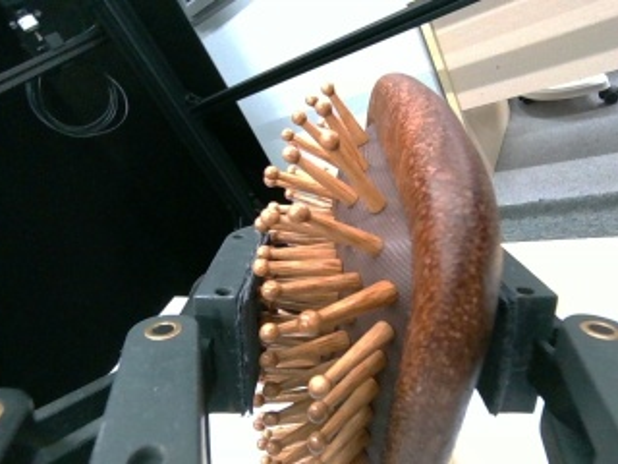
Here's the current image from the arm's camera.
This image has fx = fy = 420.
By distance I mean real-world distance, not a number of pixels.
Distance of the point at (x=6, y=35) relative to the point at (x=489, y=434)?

The distance from the point at (x=489, y=434) to the point at (x=6, y=35) is 145.2 centimeters.

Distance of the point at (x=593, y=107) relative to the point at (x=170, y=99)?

The distance from the point at (x=170, y=99) to the point at (x=593, y=107) is 149.6 centimeters.

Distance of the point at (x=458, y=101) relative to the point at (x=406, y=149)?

The distance from the point at (x=406, y=149) to the point at (x=458, y=101) is 133.2 centimeters.

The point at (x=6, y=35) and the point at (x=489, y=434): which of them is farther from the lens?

Of the point at (x=6, y=35) and the point at (x=489, y=434), the more distant from the viewpoint is the point at (x=6, y=35).

